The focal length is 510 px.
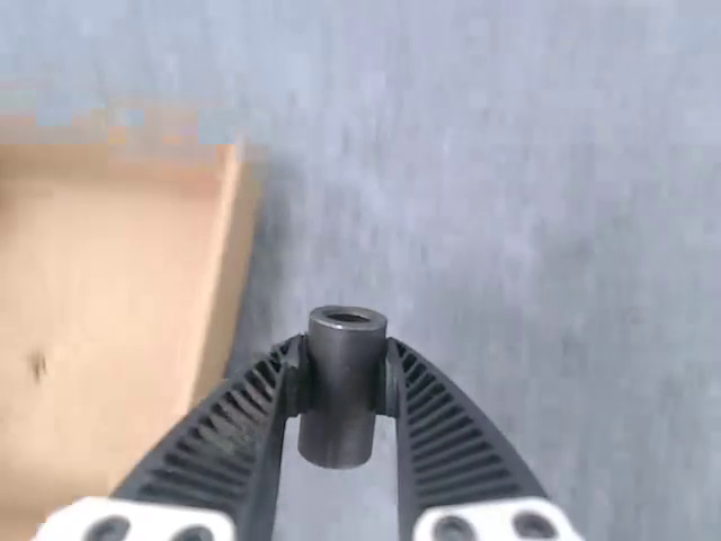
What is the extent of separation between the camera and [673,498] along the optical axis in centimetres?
20.6

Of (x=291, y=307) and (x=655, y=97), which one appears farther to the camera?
(x=655, y=97)

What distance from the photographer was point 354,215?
0.263m

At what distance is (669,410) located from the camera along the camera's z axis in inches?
8.70

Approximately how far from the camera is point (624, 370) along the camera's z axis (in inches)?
9.00

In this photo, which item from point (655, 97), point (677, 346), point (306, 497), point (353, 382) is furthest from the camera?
point (655, 97)

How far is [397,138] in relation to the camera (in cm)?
28.3

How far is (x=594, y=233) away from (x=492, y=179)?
0.190 feet

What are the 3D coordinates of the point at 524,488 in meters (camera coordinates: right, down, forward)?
(0.024, 0.034, 0.080)

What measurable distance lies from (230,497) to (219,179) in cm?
21.3

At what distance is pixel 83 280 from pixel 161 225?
44mm

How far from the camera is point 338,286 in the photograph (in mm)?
247

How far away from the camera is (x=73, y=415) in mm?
222

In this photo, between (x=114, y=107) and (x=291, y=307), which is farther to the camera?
(x=114, y=107)

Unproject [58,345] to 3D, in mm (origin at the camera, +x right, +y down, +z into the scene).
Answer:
(-144, 34, 235)

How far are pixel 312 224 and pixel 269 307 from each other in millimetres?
49

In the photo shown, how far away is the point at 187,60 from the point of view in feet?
1.007

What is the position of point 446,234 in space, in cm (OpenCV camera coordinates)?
(3.8, -1.8, 25.8)

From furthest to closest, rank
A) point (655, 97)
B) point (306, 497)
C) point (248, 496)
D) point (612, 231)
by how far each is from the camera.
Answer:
point (655, 97) > point (612, 231) > point (306, 497) > point (248, 496)

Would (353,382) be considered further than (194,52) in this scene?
No

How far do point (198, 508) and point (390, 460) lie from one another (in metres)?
0.149

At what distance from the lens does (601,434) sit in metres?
0.217

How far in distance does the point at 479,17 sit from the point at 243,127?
162 millimetres
